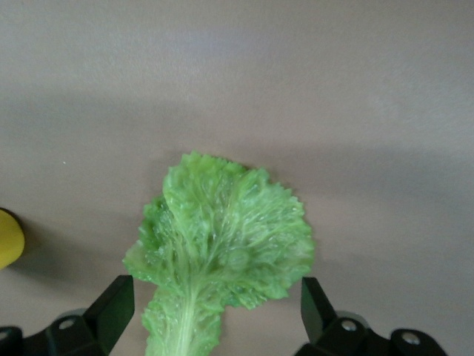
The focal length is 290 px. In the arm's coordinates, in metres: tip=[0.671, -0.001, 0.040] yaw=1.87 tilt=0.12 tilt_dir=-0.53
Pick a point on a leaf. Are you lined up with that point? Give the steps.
Leaf: at (223, 236)
Going straight down, the gripper lands at: (224, 265)
Gap right in the picture ≈ -0.001 m
Gap up in the picture ≈ 0.018 m
Picture right, in the arm's axes = (cos(yaw), sin(yaw)) = (cos(1.87), sin(1.87)) = (-0.295, 0.956)
Picture up, in the arm's axes = (-sin(yaw), cos(yaw)) = (-0.956, -0.295)
Move = gap right · picture right + gap up · picture up = -0.001 · (-0.295, 0.956) + 0.018 · (-0.956, -0.295) = (-0.017, -0.006) m
Goal = tip + move = (0.671, -0.001) + (-0.017, -0.006) = (0.654, -0.007) m
Length of the move = √((-0.017)² + (-0.006)²) = 0.018 m
Lined up (within 0.02 m)? 0.018 < 0.02, so yes
